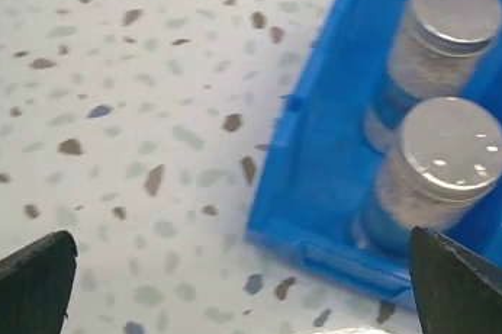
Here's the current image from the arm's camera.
Along where the gripper points, the separation between its tips and the blue bin at (318,170) is 20.3 centimeters.
To line the gripper up with the silver-lidded jar at (454,16), it needs to move 11.7 centimeters right.
Projected onto the approach axis, the distance from the fingertips to the silver-lidded jar at (454,16) comes to 20.0 centimeters.
